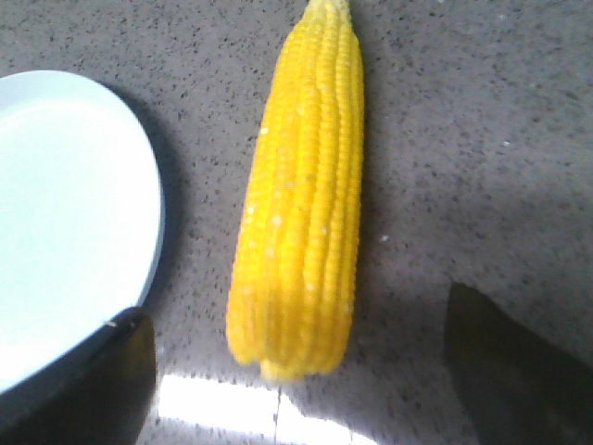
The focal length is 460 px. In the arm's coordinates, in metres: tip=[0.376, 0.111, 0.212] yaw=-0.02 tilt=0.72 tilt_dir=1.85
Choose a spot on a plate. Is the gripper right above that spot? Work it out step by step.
Plate: at (81, 195)
Spot straight below the gripper: (348, 345)
Gap right in the picture ≈ -0.147 m
Gap up in the picture ≈ 0.085 m
Picture right, in the arm's axes = (cos(yaw), sin(yaw)) = (cos(-0.02), sin(-0.02)) = (1.000, -0.020)
Picture up, in the arm's axes = (-sin(yaw), cos(yaw)) = (0.020, 1.000)
Move = gap right × picture right + gap up × picture up = -0.147 × (1.000, -0.020) + 0.085 × (0.020, 1.000) = (-0.145, 0.088) m
Target = tip + move = (0.376, 0.111) + (-0.145, 0.088) = (0.231, 0.199) m
Length of the move = √((-0.145)² + 0.088²) = 0.170 m
Lined up (within 0.02 m)? 0.170 ≥ 0.02, so no
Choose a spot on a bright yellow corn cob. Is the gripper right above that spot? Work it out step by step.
Bright yellow corn cob: at (291, 296)
Spot straight below the gripper: (348, 345)
Gap right in the picture ≈ -0.017 m
Gap up in the picture ≈ 0.018 m
Picture right, in the arm's axes = (cos(yaw), sin(yaw)) = (cos(-0.02), sin(-0.02)) = (1.000, -0.020)
Picture up, in the arm's axes = (-sin(yaw), cos(yaw)) = (0.020, 1.000)
Move = gap right × picture right + gap up × picture up = -0.017 × (1.000, -0.020) + 0.018 × (0.020, 1.000) = (-0.017, 0.018) m
Target = tip + move = (0.376, 0.111) + (-0.017, 0.018) = (0.359, 0.129) m
Length of the move = √((-0.017)² + 0.018²) = 0.025 m
Lined up (within 0.02 m)? 0.025 ≥ 0.02, so no
